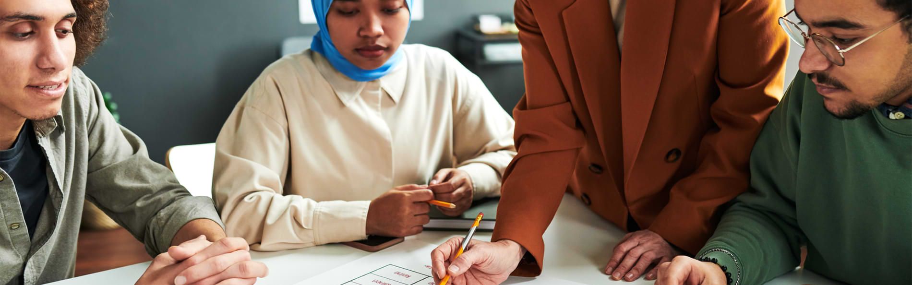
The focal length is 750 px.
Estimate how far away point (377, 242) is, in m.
1.383
